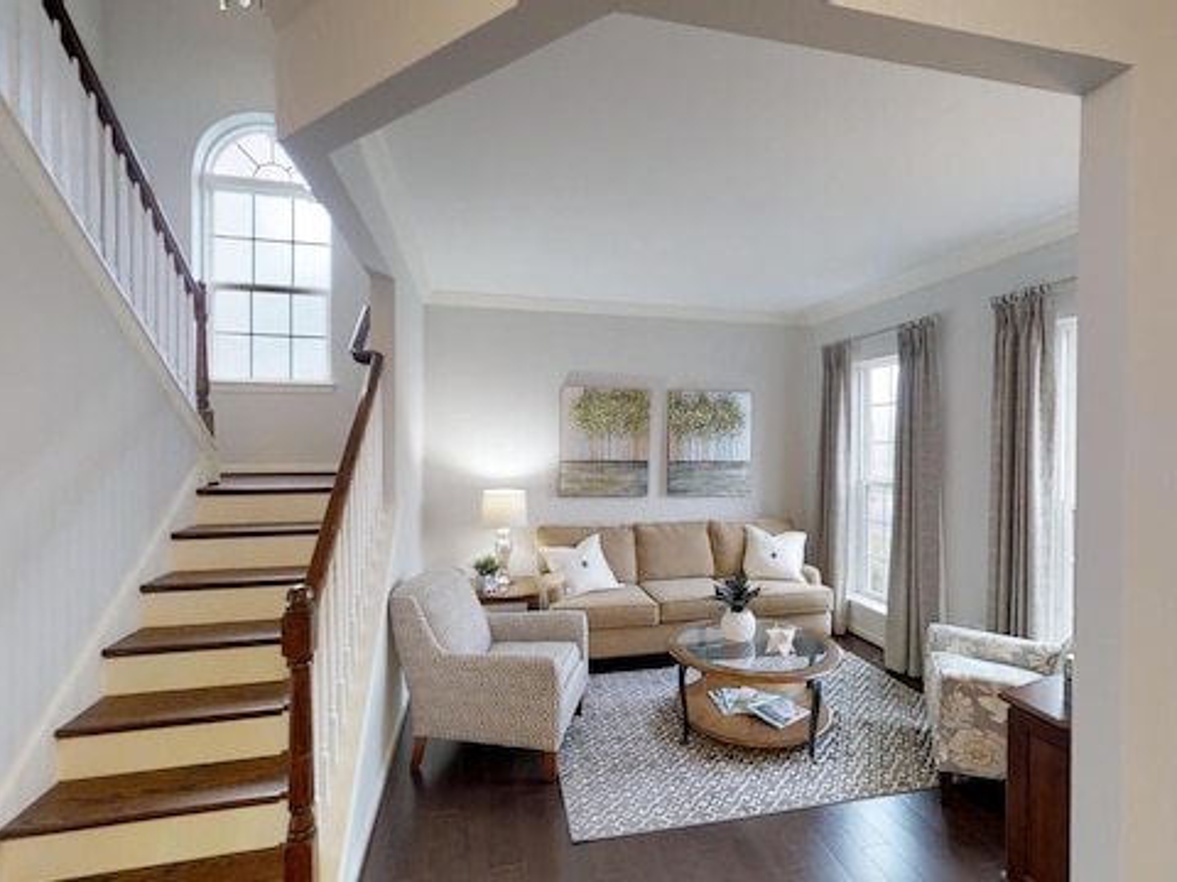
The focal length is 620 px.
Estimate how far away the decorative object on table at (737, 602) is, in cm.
337.8
